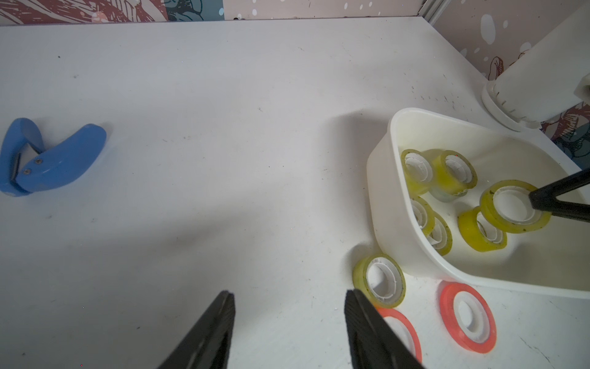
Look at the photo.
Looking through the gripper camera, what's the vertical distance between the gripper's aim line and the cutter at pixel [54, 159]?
32 millimeters up

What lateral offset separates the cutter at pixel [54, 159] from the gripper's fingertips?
176 millimeters left

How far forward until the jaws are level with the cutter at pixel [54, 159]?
approximately 82 millimeters

